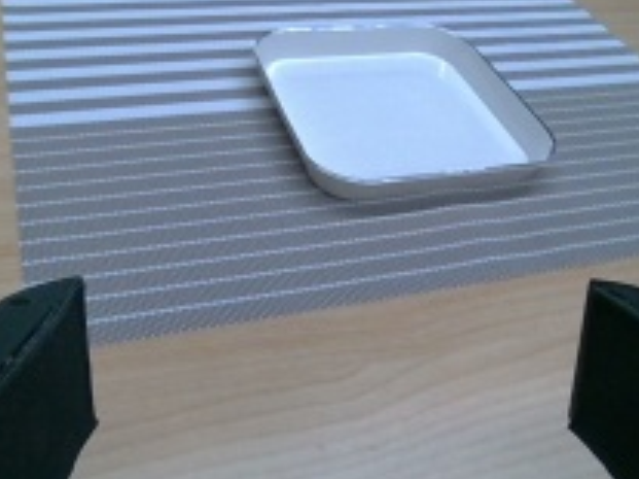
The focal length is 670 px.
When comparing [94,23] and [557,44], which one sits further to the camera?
[557,44]

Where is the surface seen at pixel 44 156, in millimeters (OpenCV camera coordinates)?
(-142, -43, 341)

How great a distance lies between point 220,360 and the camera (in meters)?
0.272

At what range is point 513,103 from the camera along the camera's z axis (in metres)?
0.421

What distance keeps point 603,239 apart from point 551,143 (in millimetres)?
61

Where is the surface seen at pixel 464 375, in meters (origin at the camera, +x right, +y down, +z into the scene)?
(0.062, 0.058, 0.289)

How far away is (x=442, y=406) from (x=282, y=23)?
1.016ft

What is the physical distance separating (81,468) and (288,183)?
18.2 cm

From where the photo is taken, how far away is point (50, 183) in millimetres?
327

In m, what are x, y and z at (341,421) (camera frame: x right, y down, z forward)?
(0.008, 0.072, 0.262)

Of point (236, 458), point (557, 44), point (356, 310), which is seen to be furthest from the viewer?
point (557, 44)

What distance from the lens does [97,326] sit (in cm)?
27.3

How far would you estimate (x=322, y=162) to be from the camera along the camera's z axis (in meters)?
0.371

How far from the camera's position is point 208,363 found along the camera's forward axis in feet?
0.886

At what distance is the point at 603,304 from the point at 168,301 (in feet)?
0.732

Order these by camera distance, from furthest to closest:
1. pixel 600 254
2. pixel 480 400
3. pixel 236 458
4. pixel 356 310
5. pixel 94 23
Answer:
pixel 94 23 → pixel 600 254 → pixel 356 310 → pixel 480 400 → pixel 236 458

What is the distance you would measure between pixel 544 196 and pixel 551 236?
0.108 ft

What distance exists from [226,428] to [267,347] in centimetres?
4.2

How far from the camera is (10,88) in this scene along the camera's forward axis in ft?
1.234

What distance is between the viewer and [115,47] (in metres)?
0.422

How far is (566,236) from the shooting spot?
0.365 meters

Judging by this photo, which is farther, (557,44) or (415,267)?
(557,44)

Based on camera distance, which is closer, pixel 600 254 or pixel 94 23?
pixel 600 254
